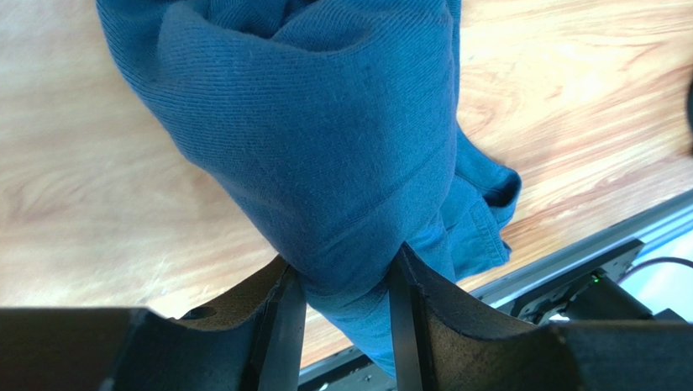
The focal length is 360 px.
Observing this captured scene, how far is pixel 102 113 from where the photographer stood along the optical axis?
0.355 ft

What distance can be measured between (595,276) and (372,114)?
0.40m

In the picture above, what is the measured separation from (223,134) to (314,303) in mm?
69

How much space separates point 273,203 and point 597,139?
24.7cm

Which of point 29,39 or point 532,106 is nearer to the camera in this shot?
point 29,39

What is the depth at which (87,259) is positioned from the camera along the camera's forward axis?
13.3 cm

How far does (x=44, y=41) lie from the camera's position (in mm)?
93

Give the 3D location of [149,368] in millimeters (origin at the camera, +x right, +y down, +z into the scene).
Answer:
(-19, 16, 34)

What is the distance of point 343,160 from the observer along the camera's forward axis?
4.09 inches

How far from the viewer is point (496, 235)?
0.23 meters

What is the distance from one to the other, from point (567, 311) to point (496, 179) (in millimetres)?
285

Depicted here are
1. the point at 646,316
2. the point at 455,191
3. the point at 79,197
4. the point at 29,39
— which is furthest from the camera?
the point at 646,316

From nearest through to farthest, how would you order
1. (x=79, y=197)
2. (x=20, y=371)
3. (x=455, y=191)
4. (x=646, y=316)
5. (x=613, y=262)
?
(x=20, y=371), (x=79, y=197), (x=455, y=191), (x=646, y=316), (x=613, y=262)

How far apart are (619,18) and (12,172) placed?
26.7cm

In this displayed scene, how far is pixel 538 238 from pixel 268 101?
11.09 inches

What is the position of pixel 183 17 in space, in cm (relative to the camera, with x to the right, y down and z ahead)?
(-4.1, -4.5, 9.2)

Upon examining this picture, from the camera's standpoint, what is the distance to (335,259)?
0.12 m

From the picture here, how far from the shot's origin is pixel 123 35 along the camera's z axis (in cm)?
9.4

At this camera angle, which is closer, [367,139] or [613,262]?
[367,139]

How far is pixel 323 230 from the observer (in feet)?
0.36

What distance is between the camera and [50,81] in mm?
98

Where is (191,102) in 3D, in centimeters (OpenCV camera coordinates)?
(-3.9, -2.4, 9.2)

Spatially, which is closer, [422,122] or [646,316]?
[422,122]
